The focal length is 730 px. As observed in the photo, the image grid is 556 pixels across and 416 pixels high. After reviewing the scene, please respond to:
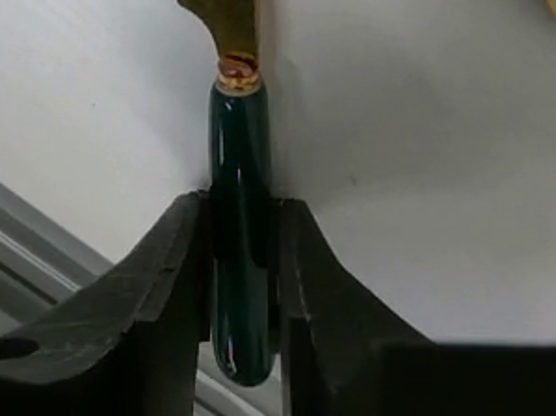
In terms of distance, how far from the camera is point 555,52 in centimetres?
12.0

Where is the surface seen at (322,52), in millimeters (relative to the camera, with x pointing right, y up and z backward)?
(8, 28, -128)

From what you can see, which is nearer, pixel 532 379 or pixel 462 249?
pixel 532 379

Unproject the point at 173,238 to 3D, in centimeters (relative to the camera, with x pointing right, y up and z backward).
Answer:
(-1.7, -0.5, -11.9)

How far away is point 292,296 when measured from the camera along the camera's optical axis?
0.316 ft

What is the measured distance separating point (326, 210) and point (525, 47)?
2.06 inches

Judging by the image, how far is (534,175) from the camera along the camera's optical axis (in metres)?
0.137

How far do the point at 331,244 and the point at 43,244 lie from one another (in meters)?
0.070

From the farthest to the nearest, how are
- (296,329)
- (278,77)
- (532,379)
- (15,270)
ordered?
(15,270)
(278,77)
(296,329)
(532,379)

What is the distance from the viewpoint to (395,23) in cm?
12.1

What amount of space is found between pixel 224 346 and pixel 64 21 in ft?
0.248

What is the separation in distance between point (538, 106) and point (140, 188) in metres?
0.082

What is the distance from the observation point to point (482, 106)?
0.424ft

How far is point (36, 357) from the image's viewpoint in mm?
73

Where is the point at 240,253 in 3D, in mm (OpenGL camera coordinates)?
(-8, -9, -149)

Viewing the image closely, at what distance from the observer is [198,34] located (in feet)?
0.424

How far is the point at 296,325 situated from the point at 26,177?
0.096 m

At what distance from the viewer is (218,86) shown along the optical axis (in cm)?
13.1

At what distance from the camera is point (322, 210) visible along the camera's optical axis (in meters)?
0.152

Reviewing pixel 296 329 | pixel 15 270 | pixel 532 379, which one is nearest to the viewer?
pixel 532 379

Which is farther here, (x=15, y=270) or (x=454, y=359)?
(x=15, y=270)

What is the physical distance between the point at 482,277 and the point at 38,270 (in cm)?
10.6

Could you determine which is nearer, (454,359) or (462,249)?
(454,359)
